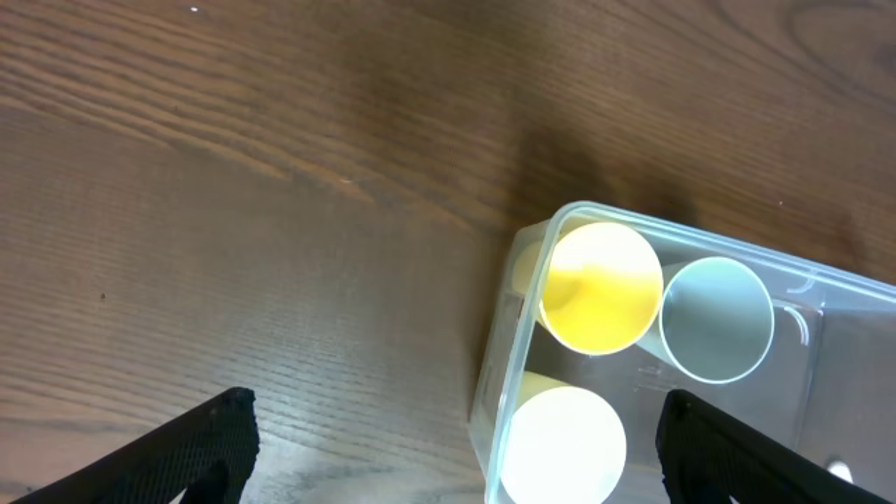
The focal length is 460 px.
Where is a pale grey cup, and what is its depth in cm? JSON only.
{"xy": [710, 333], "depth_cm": 31.1}
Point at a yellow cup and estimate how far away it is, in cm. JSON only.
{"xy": [598, 307], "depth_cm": 31.3}
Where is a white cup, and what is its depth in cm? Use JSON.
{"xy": [564, 455], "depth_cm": 25.6}
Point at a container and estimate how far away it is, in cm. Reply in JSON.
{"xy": [816, 396], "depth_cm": 39.5}
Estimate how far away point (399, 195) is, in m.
0.327
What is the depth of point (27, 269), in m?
0.285
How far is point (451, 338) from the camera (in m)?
0.335
